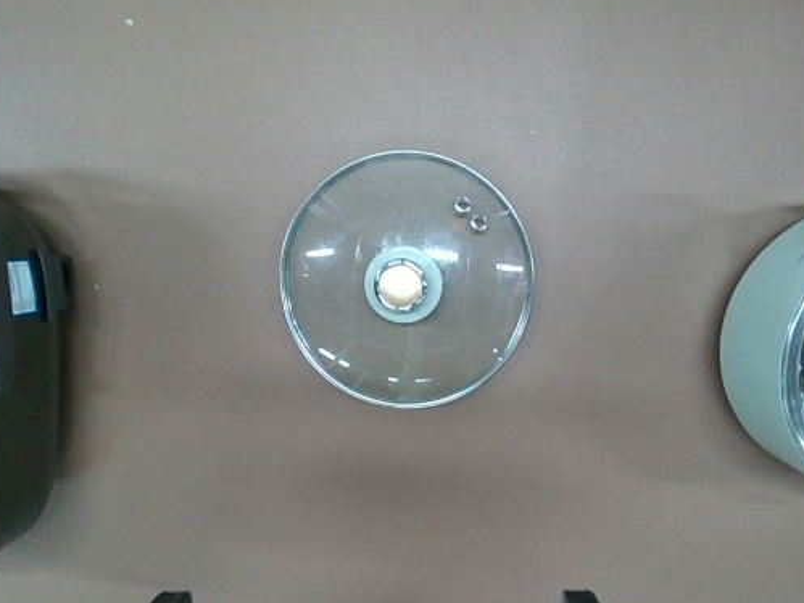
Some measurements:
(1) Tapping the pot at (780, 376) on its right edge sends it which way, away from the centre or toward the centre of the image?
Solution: Toward the centre
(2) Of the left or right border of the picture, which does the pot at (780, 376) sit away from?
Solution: Left
